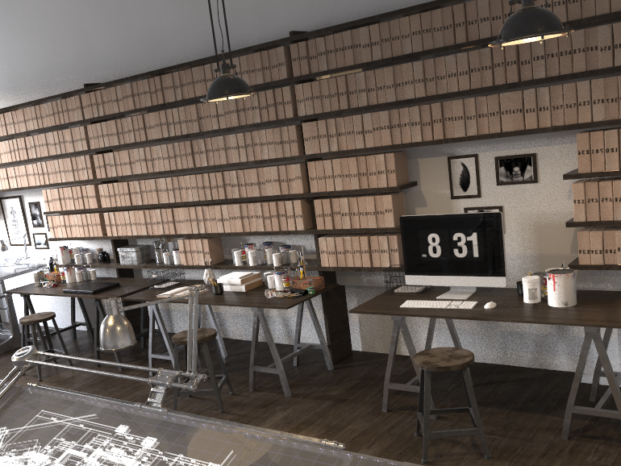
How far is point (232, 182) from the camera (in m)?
5.681
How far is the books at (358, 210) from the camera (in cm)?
503.9
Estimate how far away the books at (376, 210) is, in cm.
494.4
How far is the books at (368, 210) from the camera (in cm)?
499.2
